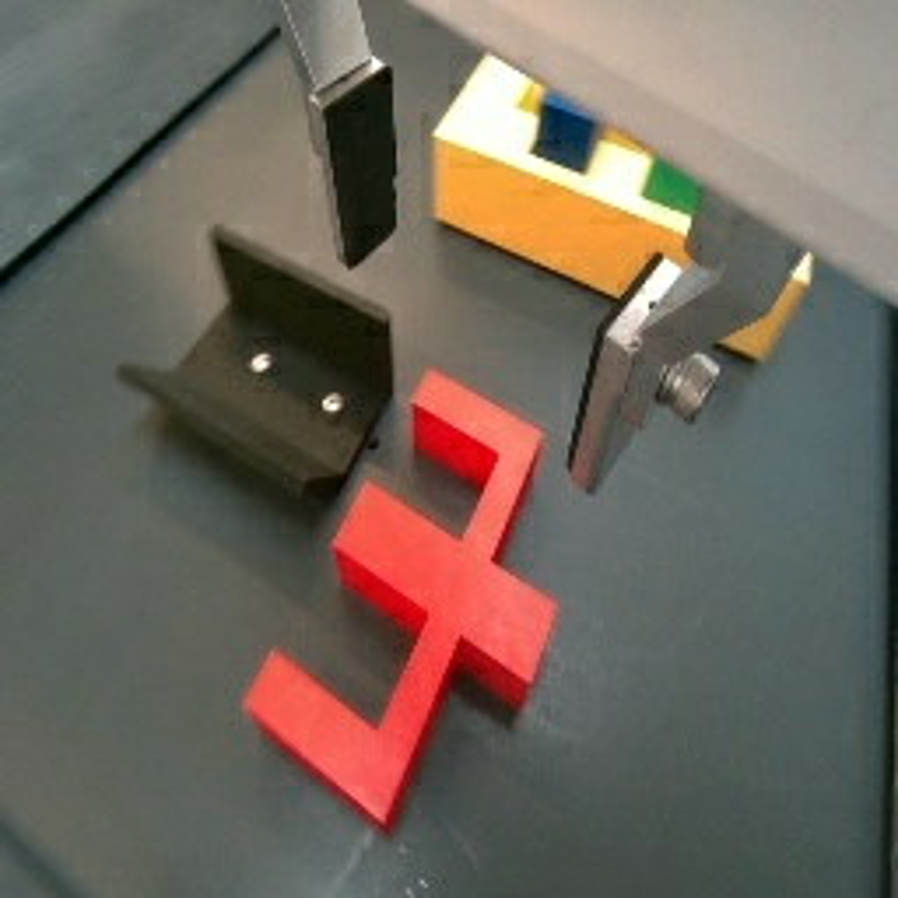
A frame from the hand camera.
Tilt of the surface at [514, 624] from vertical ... 89 deg
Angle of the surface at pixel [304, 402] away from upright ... 90 deg
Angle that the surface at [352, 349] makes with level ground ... 87 deg
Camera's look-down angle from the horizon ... 55 deg
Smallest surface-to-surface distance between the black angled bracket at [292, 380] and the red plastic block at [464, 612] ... 2.0 centimeters
